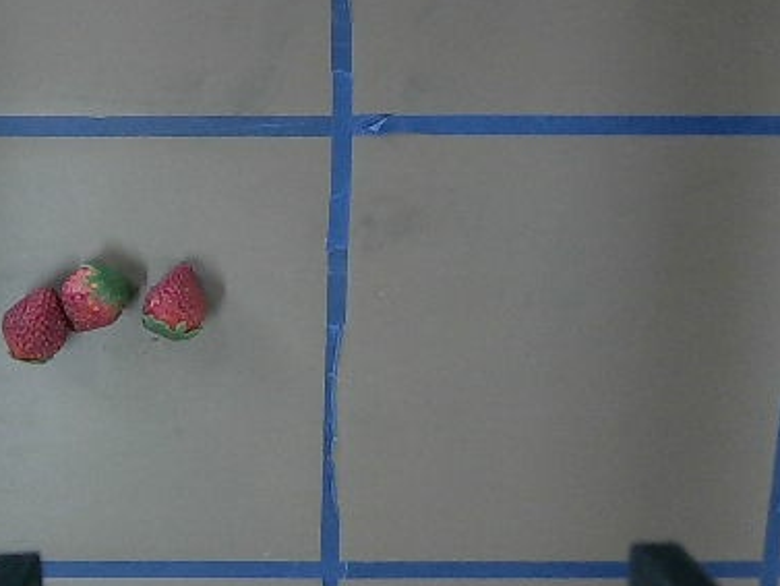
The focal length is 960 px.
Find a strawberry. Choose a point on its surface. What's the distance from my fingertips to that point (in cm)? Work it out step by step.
Where the fingertips would meet: at (330, 571), depth ~ 16.0 cm
Strawberry: at (174, 305), depth ~ 45.9 cm
Forward = object depth - fingertip depth = 45.9 - 16.0 = 29.9 cm
Right of the fingertips ~ -5.2 cm
Down from the fingertips ~ -1.9 cm
Straight-line distance = sqrt(forward**2 + right**2 + down**2) = sqrt(29.9**2 + (-5.2)**2 + (-1.9)**2) = 30.4 cm
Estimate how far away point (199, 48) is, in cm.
46.4
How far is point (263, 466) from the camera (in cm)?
50.3
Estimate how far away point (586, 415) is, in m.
0.498
